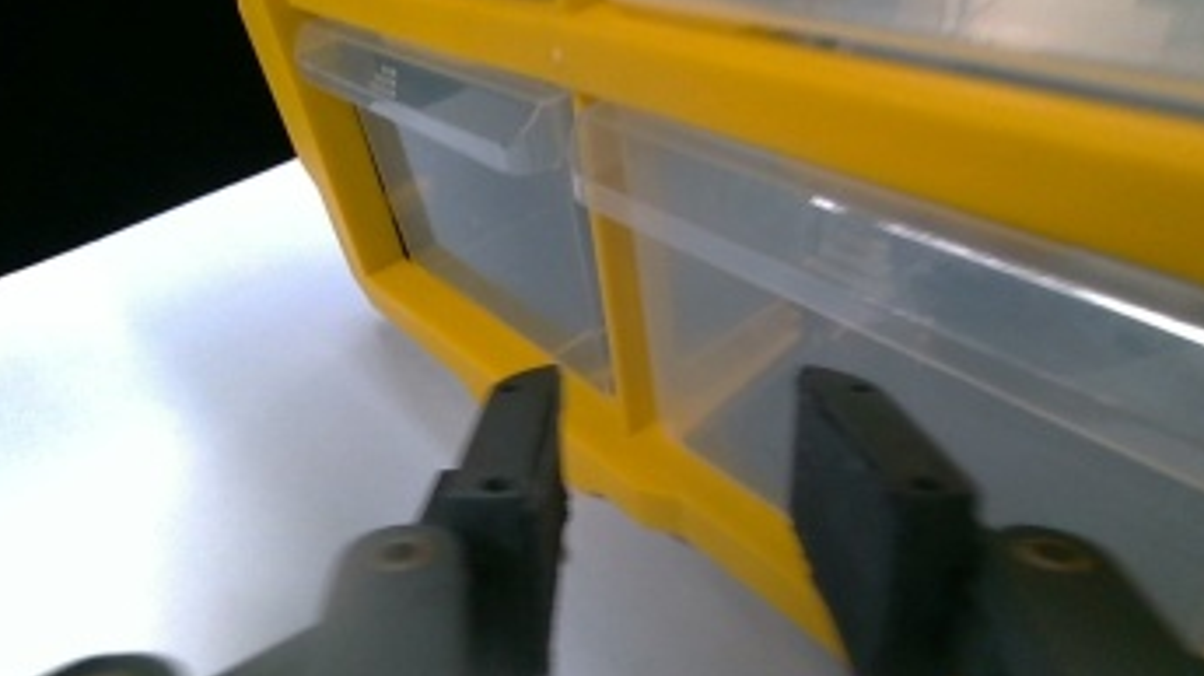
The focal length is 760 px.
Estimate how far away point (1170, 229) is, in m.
0.070
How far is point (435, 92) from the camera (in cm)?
15.9
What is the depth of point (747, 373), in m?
0.147
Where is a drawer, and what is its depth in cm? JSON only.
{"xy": [467, 127], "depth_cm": 14.8}
